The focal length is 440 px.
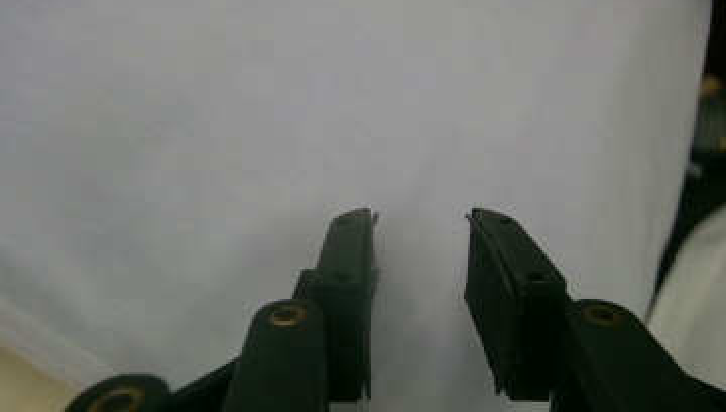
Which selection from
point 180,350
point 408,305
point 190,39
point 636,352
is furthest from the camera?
point 190,39

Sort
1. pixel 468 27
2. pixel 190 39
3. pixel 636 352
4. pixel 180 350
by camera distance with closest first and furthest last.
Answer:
pixel 636 352
pixel 180 350
pixel 190 39
pixel 468 27

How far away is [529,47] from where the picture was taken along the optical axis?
0.207 metres

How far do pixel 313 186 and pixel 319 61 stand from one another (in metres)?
0.053

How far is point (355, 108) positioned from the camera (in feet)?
0.551

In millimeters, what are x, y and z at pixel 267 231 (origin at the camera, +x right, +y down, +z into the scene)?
(-31, 8, 145)

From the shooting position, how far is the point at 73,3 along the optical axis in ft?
0.543

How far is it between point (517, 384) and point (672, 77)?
0.749ft

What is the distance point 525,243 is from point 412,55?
12.4cm

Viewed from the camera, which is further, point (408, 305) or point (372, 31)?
point (372, 31)

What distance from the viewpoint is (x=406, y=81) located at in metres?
0.179

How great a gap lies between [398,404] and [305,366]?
0.094 m

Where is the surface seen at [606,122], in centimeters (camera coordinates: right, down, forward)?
(11.1, -3.8, 19.6)

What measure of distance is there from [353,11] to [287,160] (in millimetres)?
77

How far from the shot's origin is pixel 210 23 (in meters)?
0.176

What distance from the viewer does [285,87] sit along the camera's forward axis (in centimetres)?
17.0

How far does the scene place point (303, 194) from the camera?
0.156 metres

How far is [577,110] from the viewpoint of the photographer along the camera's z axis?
195mm

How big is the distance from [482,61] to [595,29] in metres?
0.080

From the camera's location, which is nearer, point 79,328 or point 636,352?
point 636,352

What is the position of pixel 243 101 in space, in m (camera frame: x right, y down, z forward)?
(-0.044, -0.038, 0.165)

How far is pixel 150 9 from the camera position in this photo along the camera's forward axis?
0.565 feet
